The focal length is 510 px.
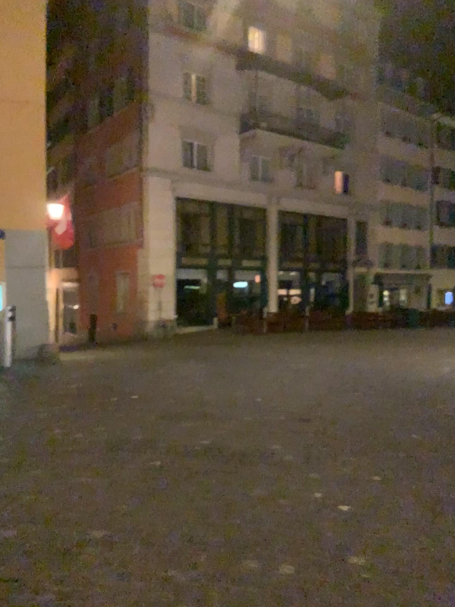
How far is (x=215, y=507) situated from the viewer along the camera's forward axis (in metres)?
3.61

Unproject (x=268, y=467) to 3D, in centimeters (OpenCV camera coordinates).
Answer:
(35, 146, 439)

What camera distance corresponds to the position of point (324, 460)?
179 inches

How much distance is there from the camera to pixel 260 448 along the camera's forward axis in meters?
4.83

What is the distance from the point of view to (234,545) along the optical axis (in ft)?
10.2

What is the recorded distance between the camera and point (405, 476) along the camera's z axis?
165 inches

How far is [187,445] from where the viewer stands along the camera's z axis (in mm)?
4891

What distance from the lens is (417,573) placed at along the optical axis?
2863 millimetres

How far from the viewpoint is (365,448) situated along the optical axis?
4824 mm

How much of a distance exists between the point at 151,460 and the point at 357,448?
1.93m

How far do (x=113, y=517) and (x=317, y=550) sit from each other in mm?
1375

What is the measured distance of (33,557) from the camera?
298 centimetres

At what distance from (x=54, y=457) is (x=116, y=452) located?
544mm

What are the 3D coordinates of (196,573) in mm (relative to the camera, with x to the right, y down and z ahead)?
(-165, 1526, 2814)

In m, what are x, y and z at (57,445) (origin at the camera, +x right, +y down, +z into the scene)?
(-1.63, 1.43, 4.91)
